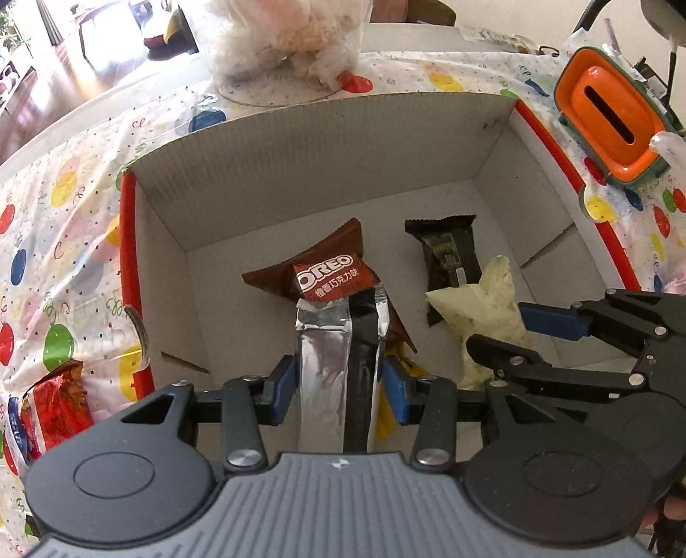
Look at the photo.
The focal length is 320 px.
Can you tell me whether the spot at 398,156 or the white cardboard box at 266,163 is closer to the camera?
Answer: Pretty sure it's the white cardboard box at 266,163.
For the silver foil packet at 325,343 and the brown Oreo pack at 330,274, whose distance to the camera is larger?
Answer: The brown Oreo pack, it's more distant.
How much farther from the viewer is the dark wrapped bar at 450,253 than the spot at 230,125?
Answer: 6.1 cm more distance.
